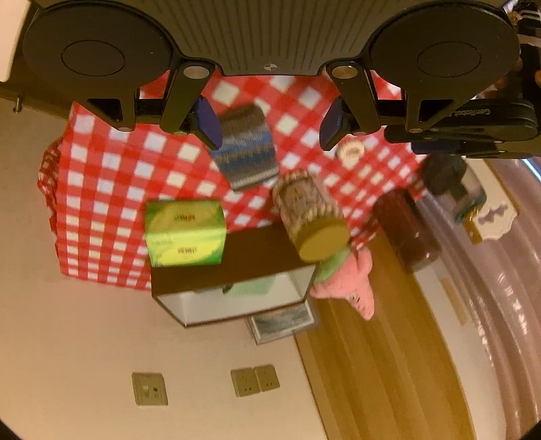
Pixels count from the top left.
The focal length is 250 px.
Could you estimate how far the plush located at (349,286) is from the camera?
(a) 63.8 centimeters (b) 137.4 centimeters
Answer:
(a) 63.8 centimeters
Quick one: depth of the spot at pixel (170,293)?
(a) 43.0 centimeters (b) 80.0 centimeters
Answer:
(a) 43.0 centimeters
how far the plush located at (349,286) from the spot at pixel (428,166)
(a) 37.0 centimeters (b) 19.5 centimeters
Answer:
(a) 37.0 centimeters
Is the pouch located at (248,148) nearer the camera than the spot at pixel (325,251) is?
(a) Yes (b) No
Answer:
(a) Yes
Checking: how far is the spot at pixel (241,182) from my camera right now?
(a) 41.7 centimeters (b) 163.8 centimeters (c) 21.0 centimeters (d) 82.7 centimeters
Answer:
(a) 41.7 centimeters
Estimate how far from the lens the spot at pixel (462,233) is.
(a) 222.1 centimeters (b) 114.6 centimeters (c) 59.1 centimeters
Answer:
(b) 114.6 centimeters
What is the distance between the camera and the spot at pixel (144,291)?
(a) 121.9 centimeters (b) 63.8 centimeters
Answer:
(b) 63.8 centimeters
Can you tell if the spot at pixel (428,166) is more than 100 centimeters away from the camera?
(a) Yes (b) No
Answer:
(b) No
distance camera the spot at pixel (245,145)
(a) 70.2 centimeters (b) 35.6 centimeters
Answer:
(b) 35.6 centimeters
